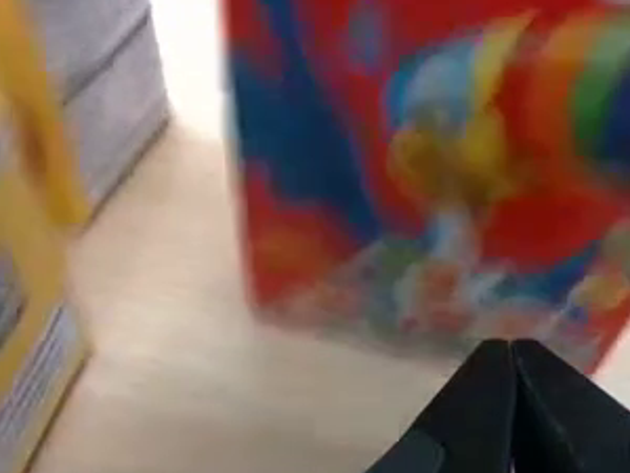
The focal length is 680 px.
Which lies at the greater depth: the spot at (206, 120) or the spot at (320, 375)?
1) the spot at (206, 120)
2) the spot at (320, 375)
Answer: 1
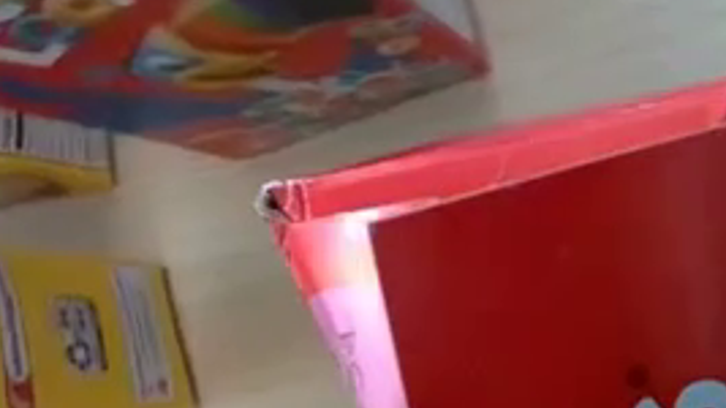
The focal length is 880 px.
Which lies at the greater depth: the spot at (390, 31) or the spot at (583, 77)?
1) the spot at (390, 31)
2) the spot at (583, 77)
Answer: 2
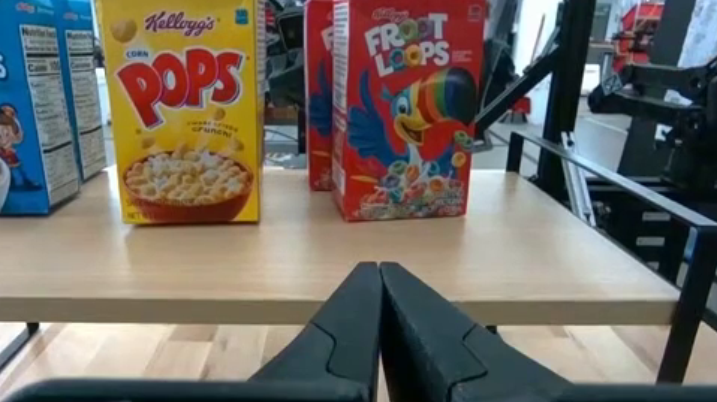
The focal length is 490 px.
Which lies at the greater depth: the spot at (119, 130) or the spot at (334, 283)?
1) the spot at (119, 130)
2) the spot at (334, 283)
Answer: 1
